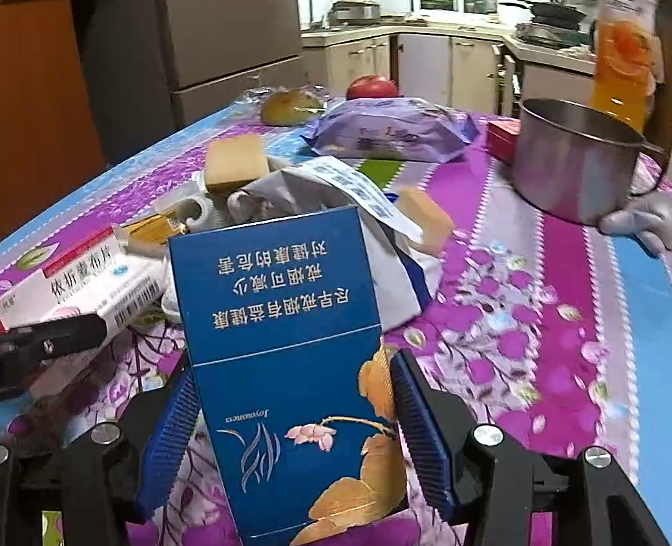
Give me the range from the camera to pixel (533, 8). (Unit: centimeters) 159.4 cm.
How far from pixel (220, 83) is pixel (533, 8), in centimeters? 182.6 cm.
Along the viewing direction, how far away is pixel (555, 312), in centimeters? 23.9 cm.
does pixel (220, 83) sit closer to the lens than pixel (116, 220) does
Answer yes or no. No.
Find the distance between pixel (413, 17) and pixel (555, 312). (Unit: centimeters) 340.9 cm.
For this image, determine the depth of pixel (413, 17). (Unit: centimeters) 280.9 cm.
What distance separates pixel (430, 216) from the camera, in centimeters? 27.6 cm.
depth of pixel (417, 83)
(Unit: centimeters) 271.6 cm.
